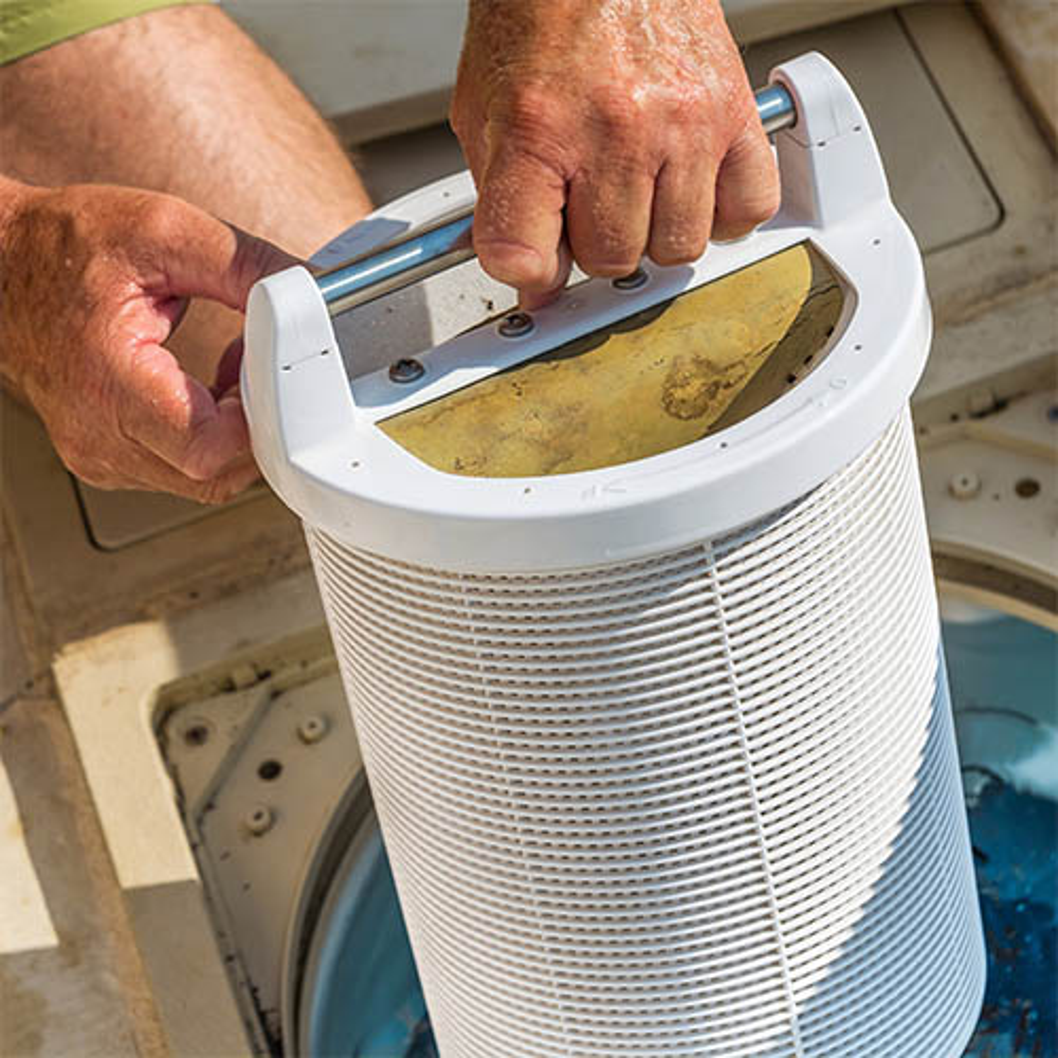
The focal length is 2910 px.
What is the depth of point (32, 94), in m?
1.259
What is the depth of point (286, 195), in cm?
124.5
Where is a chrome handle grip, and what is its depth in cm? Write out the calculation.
Location: (455, 238)
Edges: (324, 297), (790, 98)
Apparent size = sqrt((790 - 324)^2 + (297 - 98)^2) = 507 px
Real size ≈ 15.0 cm
Distance from the camera = focal length * real size / apparent size = 2910 * 15.0 / 507 = 86.1 cm
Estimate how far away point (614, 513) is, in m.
0.807
